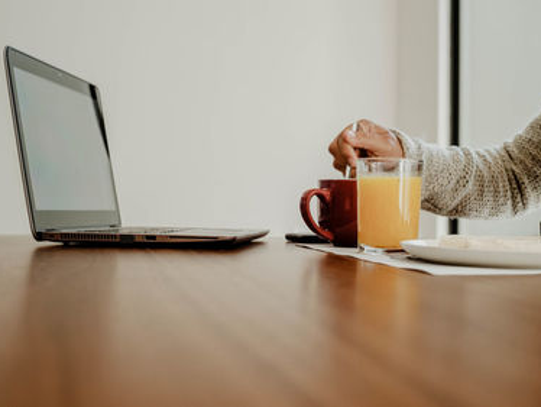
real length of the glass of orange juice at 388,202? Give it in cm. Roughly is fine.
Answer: 10 cm
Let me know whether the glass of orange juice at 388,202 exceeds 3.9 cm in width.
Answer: yes
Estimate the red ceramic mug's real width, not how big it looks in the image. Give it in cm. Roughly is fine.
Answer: 8 cm
